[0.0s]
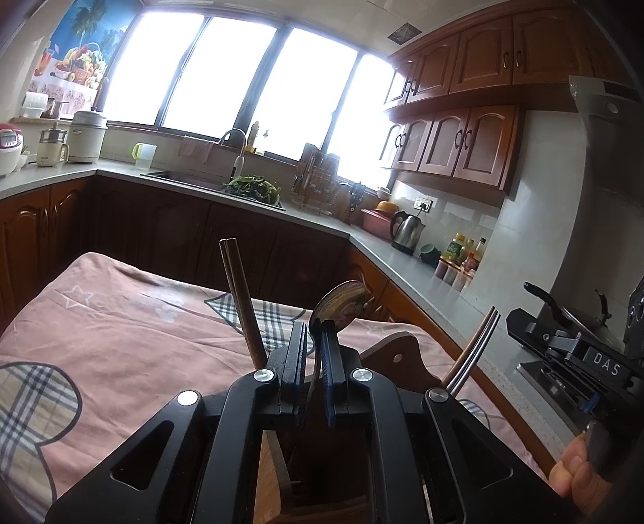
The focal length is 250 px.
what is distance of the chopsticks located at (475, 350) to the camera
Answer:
0.157 m
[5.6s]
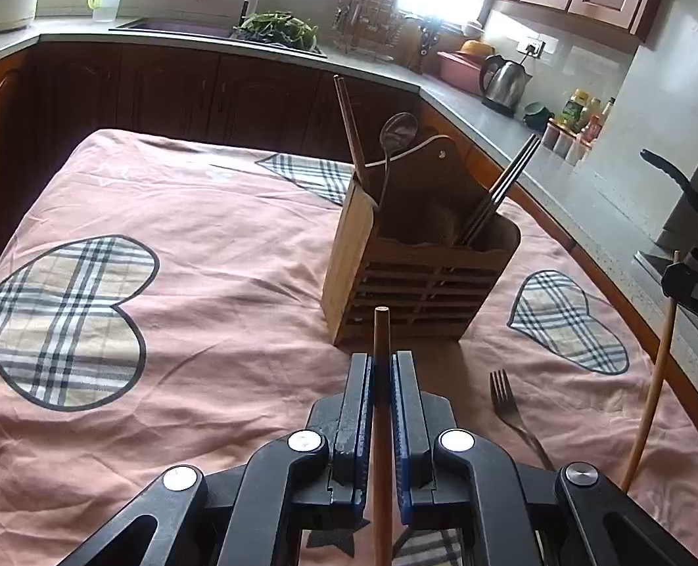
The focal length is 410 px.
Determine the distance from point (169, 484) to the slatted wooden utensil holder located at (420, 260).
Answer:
0.276 m
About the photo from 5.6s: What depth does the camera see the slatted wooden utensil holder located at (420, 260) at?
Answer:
0.321 m
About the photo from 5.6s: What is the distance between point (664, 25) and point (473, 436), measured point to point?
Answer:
1.218 m
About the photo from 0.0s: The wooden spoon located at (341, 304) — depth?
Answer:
0.127 m
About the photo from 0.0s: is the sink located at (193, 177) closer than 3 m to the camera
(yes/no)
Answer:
yes
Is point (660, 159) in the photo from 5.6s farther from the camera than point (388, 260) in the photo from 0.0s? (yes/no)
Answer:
no
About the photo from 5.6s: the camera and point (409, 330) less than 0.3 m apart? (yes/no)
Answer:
no
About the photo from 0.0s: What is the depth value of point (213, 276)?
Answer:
1.225 m
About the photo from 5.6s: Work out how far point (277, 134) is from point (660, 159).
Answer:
1.201 m
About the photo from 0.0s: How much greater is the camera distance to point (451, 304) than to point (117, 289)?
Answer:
0.400 m
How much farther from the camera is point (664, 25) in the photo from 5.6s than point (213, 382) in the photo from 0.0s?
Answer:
0.408 m
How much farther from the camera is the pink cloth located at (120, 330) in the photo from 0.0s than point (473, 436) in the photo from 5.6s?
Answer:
0.170 m
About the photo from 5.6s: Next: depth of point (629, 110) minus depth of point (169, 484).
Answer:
0.764 m
